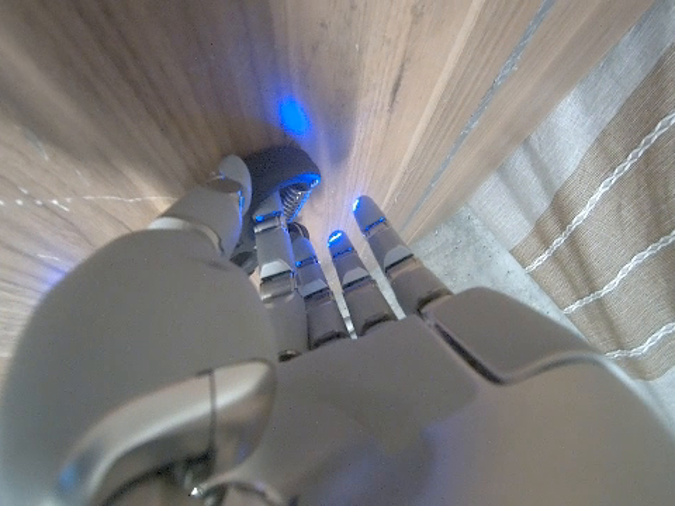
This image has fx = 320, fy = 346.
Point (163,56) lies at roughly 3in from the camera.
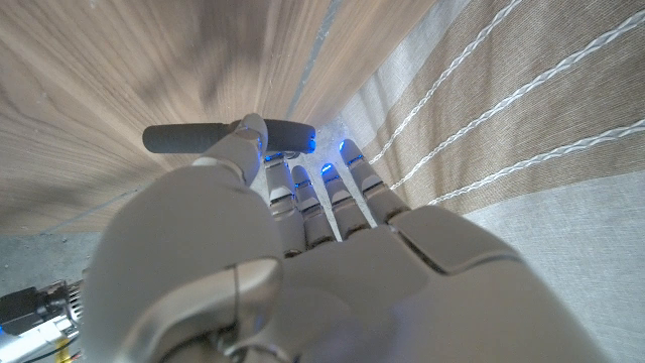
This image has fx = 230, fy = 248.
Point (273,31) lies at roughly 9in from the camera.
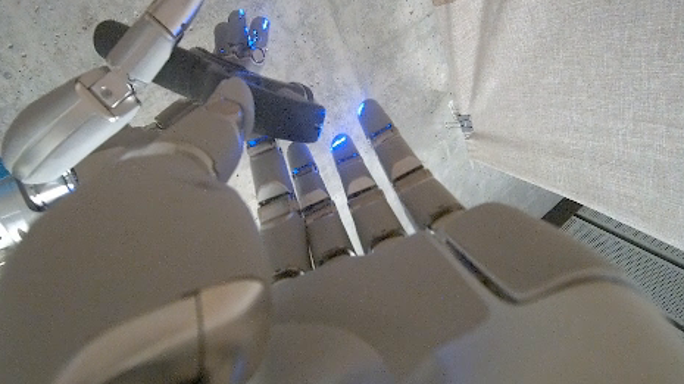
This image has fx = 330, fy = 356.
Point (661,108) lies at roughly 18in from the camera.
